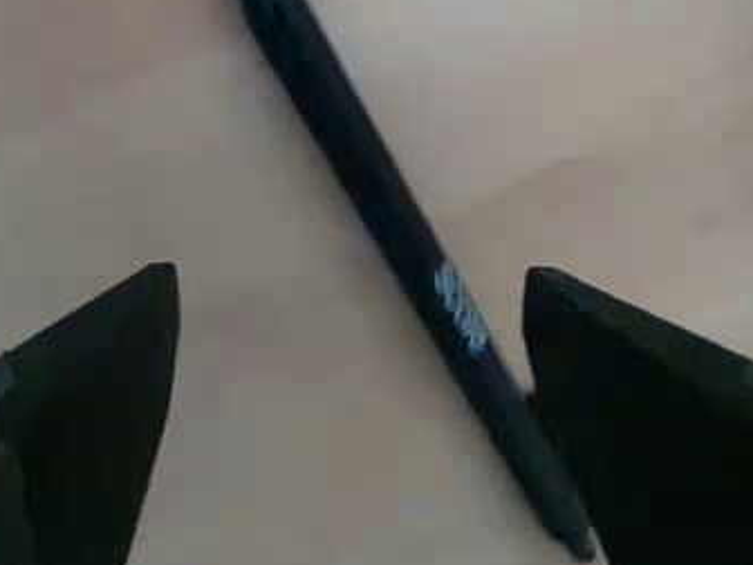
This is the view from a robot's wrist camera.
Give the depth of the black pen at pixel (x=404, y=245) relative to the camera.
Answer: The picture puts the black pen at pixel (x=404, y=245) at a depth of 128 millimeters.
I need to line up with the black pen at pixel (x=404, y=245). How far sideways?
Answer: I need to move sideways to line up with the black pen at pixel (x=404, y=245), and the move is 9 millimeters to the right.
